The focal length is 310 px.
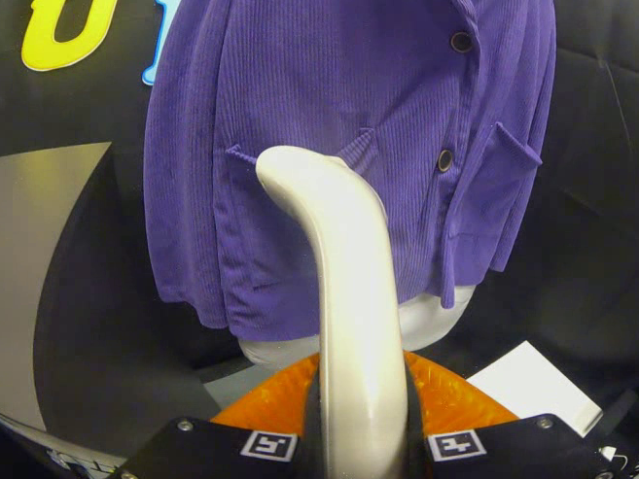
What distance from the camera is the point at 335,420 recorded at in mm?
89

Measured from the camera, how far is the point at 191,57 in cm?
18.1

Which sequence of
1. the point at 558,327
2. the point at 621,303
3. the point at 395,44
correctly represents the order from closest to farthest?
the point at 395,44, the point at 621,303, the point at 558,327

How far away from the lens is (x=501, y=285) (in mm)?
797

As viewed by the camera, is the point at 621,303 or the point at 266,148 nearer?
the point at 266,148

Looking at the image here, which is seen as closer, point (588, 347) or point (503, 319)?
point (588, 347)

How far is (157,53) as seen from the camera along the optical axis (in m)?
0.509

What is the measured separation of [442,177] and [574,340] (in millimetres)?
743

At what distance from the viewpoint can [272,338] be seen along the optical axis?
0.976 feet

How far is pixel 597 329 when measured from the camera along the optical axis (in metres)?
0.518

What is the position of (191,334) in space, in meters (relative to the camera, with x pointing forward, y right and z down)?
(0.862, -0.399, 0.338)

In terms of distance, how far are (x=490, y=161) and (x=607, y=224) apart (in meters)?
0.500

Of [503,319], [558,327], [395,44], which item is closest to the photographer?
[395,44]

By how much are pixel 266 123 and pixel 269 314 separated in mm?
190

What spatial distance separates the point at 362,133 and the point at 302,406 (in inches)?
8.99

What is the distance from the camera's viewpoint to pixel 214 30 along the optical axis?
166mm

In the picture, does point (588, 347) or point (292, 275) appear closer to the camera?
point (292, 275)

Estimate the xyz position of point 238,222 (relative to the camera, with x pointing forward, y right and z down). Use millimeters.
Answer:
(243, -64, -15)

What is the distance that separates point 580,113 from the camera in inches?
18.14

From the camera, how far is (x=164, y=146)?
218 millimetres

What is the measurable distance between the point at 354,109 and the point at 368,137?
0.031m

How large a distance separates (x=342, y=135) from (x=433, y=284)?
205 millimetres

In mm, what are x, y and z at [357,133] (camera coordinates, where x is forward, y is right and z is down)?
(244, 30, -100)
